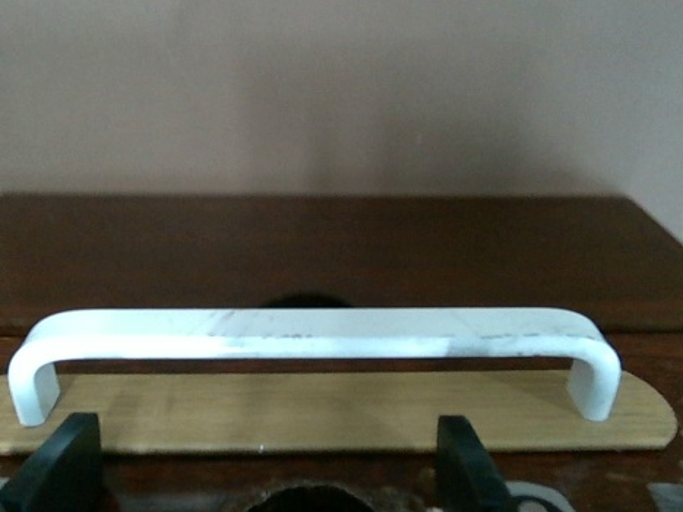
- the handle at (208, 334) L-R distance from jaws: left 1.5 cm
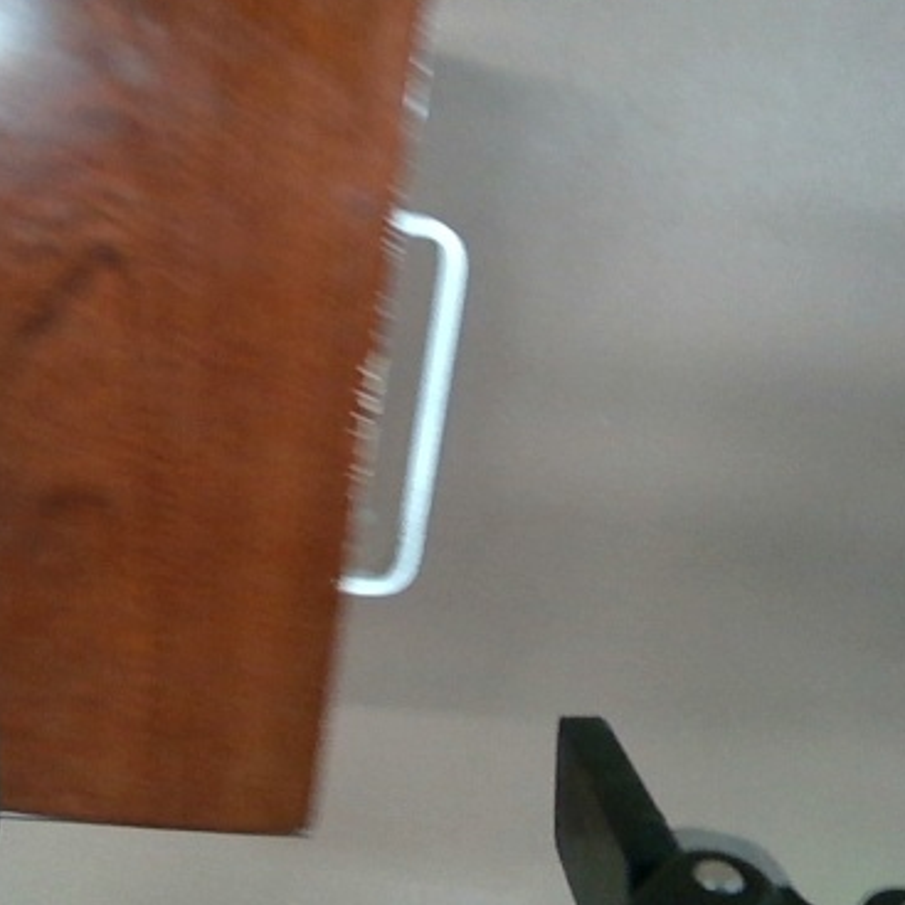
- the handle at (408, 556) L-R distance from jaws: right 5.4 cm
